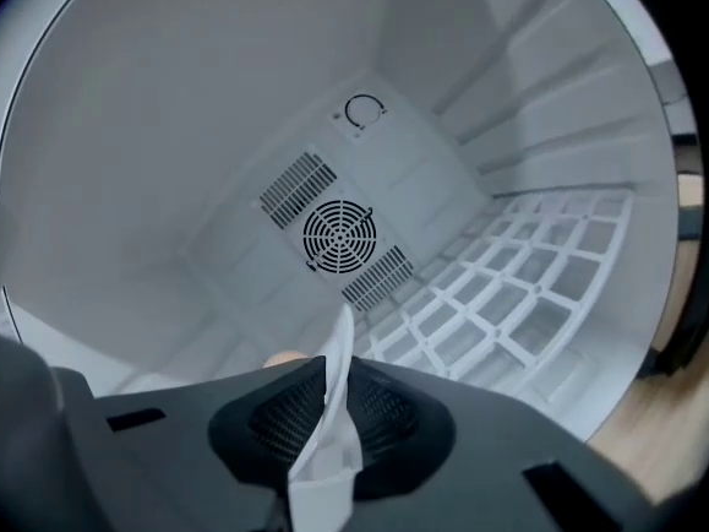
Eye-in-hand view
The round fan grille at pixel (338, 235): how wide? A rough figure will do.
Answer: 8 cm.
